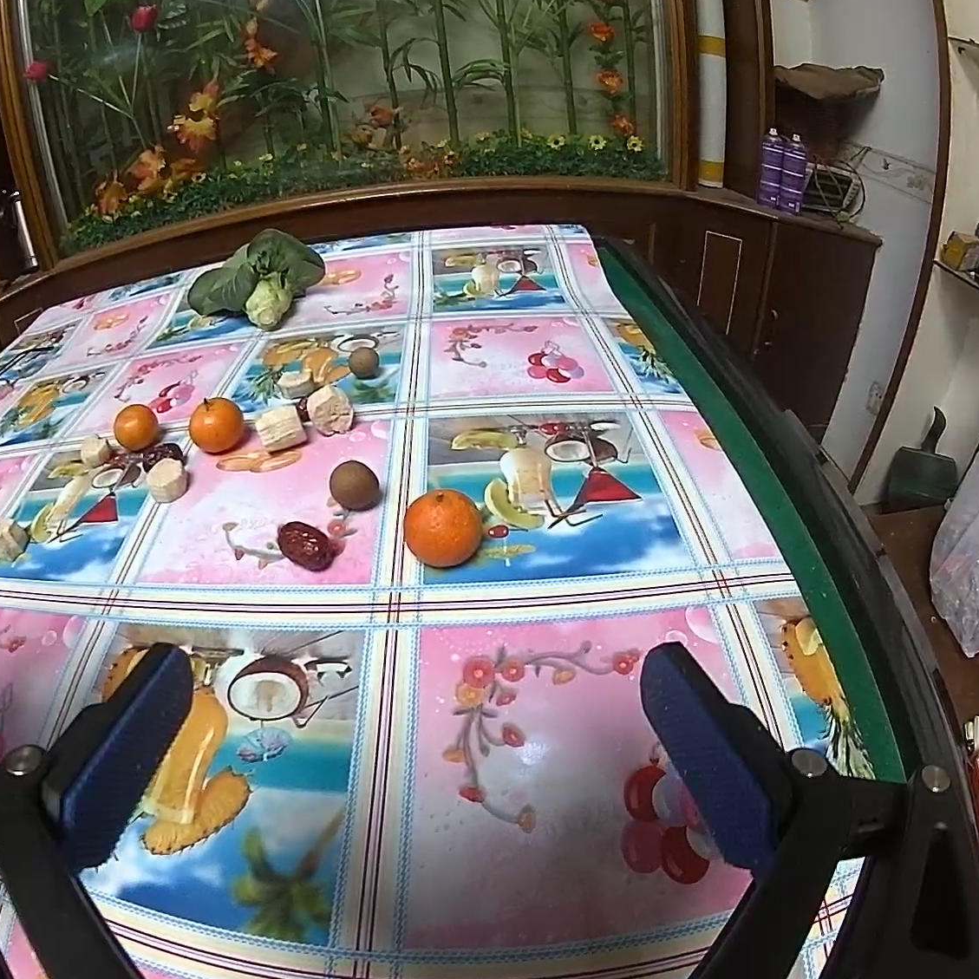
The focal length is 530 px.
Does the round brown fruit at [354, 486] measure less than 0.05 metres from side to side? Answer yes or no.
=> Yes.
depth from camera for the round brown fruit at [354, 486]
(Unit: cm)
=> 25.6 centimetres.
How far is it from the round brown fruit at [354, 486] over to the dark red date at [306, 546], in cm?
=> 4.0 centimetres.
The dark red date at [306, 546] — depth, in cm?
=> 23.3 centimetres.
